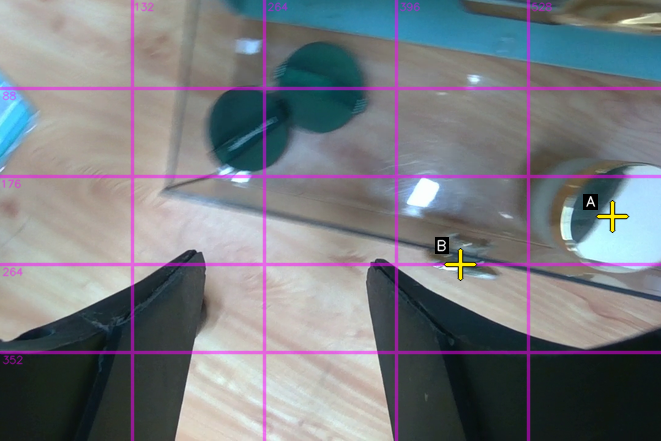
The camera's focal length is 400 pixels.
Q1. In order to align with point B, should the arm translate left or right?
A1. Point B? right.

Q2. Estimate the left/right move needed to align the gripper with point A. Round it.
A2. From here, 16 cm right.

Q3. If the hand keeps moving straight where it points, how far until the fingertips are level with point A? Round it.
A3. 4 cm ahead.

